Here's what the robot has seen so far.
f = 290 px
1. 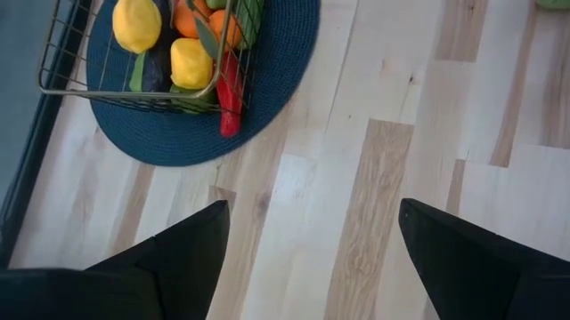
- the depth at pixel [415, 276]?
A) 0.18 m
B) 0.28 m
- B
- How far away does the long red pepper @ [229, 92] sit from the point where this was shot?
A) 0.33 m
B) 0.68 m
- A
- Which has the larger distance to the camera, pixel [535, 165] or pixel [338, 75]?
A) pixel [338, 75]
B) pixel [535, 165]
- A
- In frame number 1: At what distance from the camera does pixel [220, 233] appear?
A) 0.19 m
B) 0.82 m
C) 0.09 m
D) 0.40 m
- C
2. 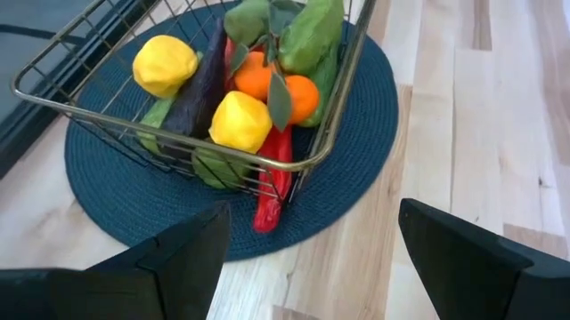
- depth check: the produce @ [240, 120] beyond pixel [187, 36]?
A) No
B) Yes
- A
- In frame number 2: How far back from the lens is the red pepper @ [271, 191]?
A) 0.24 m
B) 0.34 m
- A
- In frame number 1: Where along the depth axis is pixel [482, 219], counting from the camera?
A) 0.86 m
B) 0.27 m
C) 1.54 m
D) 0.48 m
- B
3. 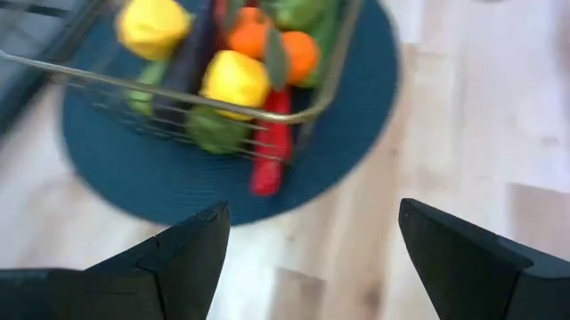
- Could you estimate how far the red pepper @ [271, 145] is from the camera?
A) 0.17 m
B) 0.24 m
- B
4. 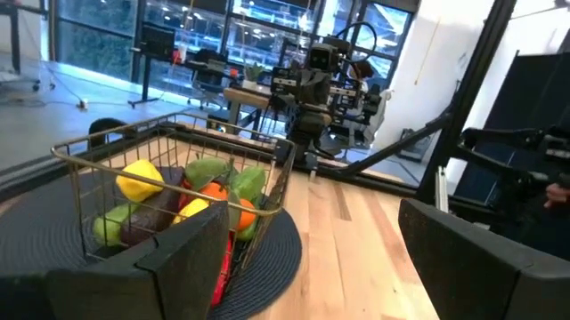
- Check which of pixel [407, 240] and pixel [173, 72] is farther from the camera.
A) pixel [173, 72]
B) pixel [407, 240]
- A
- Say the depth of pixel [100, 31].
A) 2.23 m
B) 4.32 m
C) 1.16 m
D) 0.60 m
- B
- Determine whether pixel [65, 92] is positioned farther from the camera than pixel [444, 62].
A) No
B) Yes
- A
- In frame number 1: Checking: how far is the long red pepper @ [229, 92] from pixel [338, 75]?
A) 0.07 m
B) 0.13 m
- B
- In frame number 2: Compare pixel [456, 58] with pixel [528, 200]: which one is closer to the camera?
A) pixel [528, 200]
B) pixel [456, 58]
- A
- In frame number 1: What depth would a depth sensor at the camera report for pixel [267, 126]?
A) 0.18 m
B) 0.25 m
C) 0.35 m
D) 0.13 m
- C
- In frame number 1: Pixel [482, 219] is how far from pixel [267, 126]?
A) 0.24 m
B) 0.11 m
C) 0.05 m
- A
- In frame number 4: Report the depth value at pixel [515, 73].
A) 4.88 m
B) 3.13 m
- B
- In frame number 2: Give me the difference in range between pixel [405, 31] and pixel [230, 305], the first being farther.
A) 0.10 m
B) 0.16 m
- B
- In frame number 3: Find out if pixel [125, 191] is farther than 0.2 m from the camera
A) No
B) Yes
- B
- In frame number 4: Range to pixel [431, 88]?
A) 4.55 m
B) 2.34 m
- A
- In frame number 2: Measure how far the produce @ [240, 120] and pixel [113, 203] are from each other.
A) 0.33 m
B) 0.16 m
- B
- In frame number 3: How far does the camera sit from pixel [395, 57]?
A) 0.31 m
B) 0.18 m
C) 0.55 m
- A
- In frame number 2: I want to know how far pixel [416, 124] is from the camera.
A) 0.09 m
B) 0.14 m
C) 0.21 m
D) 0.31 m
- D
